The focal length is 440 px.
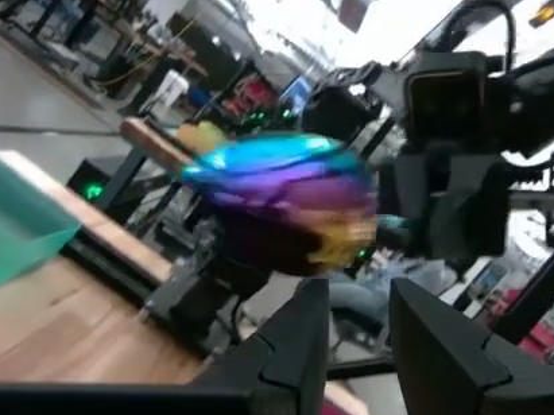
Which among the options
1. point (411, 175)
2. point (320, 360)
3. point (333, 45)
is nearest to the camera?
point (320, 360)

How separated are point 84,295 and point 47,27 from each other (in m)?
5.632

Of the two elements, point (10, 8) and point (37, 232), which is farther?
point (10, 8)

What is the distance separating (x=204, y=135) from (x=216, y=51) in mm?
3254

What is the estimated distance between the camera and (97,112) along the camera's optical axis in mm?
4859

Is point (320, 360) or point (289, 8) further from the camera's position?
point (289, 8)

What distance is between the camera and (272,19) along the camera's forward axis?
4970mm

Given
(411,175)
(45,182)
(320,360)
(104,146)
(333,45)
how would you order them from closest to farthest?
(320,360) → (411,175) → (45,182) → (104,146) → (333,45)

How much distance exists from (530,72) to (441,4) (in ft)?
10.792

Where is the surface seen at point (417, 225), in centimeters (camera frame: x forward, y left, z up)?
(21.5, -7.1, -0.9)

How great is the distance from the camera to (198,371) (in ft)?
1.865

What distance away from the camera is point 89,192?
209.2 cm

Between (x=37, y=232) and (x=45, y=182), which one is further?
(x=45, y=182)

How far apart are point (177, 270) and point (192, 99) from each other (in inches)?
187.08

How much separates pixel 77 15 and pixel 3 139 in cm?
282.8

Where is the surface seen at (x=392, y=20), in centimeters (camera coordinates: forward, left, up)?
(401.1, -108.2, 173.3)

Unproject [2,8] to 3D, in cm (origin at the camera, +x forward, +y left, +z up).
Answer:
(515.9, 297.1, 216.1)

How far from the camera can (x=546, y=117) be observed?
0.908 ft

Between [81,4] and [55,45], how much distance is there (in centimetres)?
53.8

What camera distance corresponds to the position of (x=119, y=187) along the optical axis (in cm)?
173.7

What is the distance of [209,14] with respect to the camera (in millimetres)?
5066

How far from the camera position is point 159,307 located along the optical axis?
1.965ft

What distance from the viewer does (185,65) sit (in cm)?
516.7
